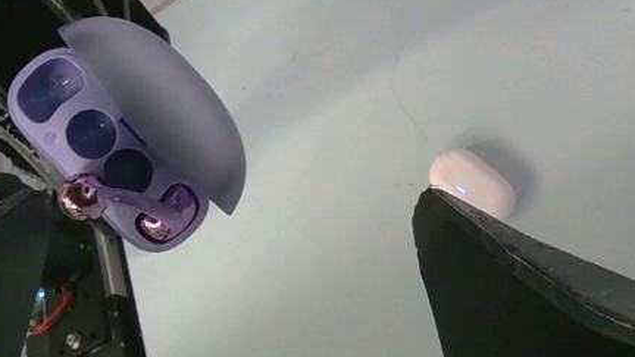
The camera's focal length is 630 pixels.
> If the image were rotated 180 degrees, which side would the case at pixel 110,147 be on, left or right?
right
> In a right-to-left scan of the image, is the case at pixel 110,147 met after or before the midpoint?
after
